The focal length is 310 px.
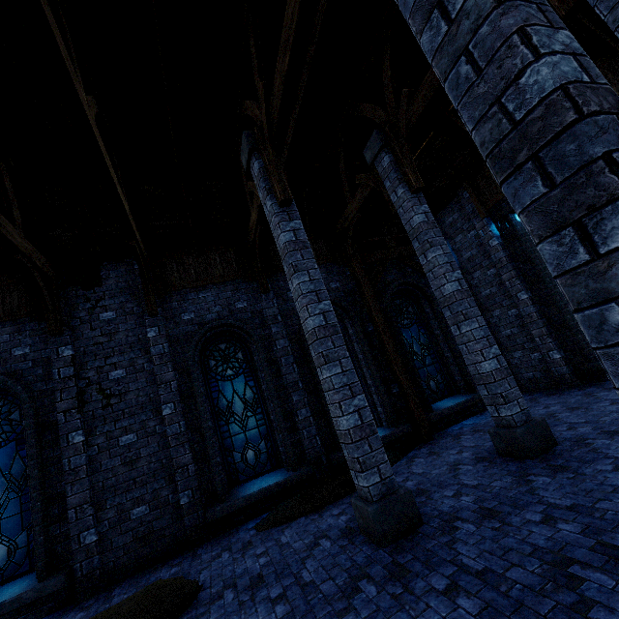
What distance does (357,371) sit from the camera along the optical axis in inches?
371

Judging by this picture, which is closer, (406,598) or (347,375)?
(406,598)

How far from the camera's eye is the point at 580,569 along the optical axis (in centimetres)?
277

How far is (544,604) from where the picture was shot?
8.37ft

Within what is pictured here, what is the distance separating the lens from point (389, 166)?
700 cm

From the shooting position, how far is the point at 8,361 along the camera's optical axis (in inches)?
268

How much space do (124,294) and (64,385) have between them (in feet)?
8.00

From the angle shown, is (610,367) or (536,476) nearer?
(610,367)

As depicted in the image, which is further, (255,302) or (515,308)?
(515,308)

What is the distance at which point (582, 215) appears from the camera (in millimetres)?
1492

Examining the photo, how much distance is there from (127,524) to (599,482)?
8.20 meters

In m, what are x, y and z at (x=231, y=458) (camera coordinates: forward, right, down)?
(7.71, -1.94, 3.72)

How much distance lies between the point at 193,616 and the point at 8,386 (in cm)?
587

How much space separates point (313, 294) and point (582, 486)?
4.47 meters

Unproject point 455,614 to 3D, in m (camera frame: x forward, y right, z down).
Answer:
(2.75, 1.29, 2.71)

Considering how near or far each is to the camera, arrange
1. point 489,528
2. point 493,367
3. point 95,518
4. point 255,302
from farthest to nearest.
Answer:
point 255,302
point 95,518
point 493,367
point 489,528

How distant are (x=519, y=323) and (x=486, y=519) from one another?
7863 millimetres

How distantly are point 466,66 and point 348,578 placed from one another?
202 inches

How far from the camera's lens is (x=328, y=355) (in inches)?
195

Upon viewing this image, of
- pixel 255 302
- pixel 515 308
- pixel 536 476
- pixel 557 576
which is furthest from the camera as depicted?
pixel 515 308

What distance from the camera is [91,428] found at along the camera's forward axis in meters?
6.81

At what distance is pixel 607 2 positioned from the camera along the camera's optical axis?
339 centimetres

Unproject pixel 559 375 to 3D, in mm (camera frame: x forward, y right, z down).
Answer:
(9188, 7422, 1967)
